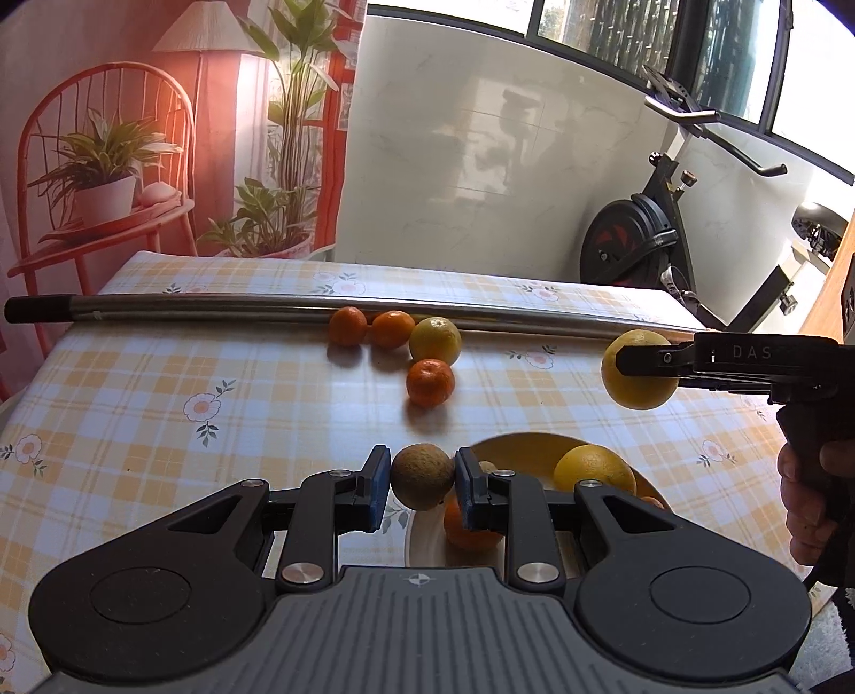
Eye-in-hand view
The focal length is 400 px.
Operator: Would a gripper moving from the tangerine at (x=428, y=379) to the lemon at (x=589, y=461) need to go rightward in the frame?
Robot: yes
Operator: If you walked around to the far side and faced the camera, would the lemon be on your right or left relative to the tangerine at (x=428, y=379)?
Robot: left
